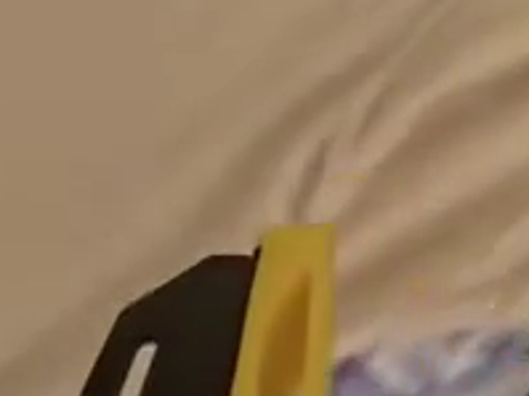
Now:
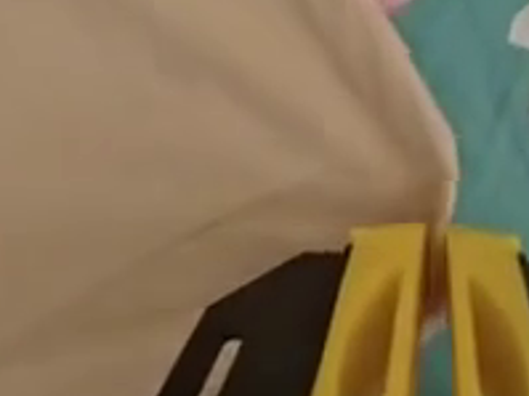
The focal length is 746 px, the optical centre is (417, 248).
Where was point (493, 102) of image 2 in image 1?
out of view
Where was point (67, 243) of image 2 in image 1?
out of view
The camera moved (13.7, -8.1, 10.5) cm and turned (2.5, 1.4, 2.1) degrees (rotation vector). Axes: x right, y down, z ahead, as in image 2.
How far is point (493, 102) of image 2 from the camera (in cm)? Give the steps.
Match in image 1: out of view, so can't triangulate
Depth by eye: about 19.8 cm
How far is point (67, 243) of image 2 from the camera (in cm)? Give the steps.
Match in image 1: out of view, so can't triangulate
Depth by eye: about 18.2 cm
